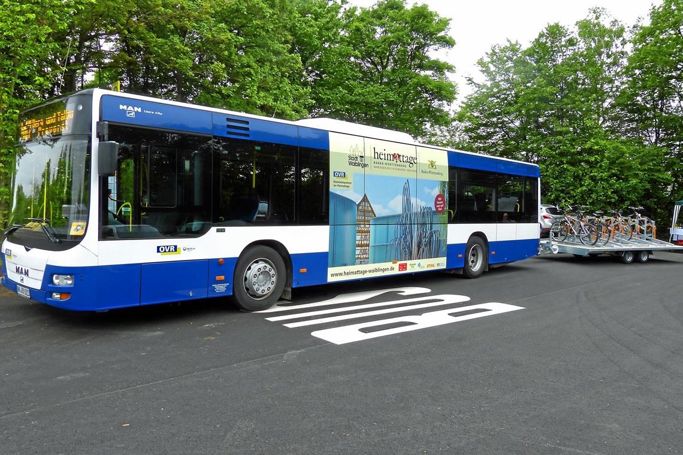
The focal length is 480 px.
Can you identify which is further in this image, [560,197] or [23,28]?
[560,197]

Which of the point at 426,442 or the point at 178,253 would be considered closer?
the point at 426,442

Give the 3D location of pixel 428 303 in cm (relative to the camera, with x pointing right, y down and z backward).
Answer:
(155, 136, -864)

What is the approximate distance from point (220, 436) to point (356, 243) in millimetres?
5833

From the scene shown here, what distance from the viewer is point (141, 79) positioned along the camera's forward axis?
17.9 metres

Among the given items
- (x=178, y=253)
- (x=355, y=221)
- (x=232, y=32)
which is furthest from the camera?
(x=232, y=32)

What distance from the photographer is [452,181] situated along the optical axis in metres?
11.2

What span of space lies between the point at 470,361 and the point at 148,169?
4.62m

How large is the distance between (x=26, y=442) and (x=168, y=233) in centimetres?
355

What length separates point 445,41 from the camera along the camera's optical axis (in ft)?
89.5

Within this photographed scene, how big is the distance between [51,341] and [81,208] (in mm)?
1604

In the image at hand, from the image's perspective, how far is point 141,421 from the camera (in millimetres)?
3580

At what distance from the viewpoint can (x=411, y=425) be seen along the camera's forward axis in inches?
142

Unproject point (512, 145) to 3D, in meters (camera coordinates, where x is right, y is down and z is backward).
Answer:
(10.16, -4.89, -28.62)

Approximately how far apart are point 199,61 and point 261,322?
12.9 m

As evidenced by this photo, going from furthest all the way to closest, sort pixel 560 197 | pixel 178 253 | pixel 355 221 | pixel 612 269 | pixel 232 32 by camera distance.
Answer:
pixel 560 197, pixel 232 32, pixel 612 269, pixel 355 221, pixel 178 253

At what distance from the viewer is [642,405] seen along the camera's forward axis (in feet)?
13.4

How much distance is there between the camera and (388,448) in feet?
10.6

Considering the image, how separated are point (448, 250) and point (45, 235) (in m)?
8.00

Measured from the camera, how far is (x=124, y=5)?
13.5m

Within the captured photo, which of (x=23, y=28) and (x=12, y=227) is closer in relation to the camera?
(x=12, y=227)

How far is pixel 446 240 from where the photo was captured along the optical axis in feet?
36.1

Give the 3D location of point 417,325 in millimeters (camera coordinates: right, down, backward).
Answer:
(1080, 1396, -6871)
